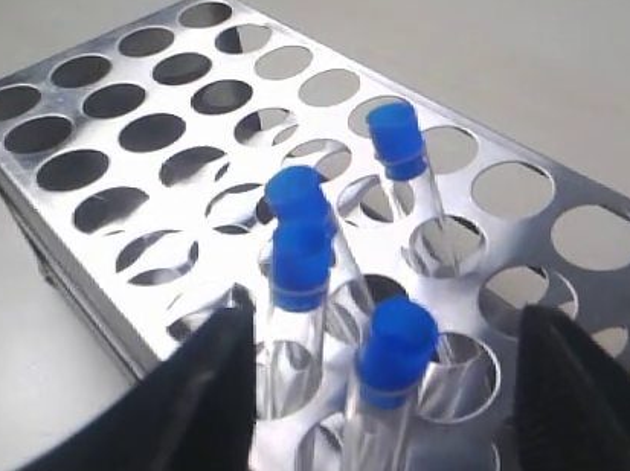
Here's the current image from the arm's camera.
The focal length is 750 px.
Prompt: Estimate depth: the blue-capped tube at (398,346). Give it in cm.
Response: The range from the camera to the blue-capped tube at (398,346) is 12.1 cm.

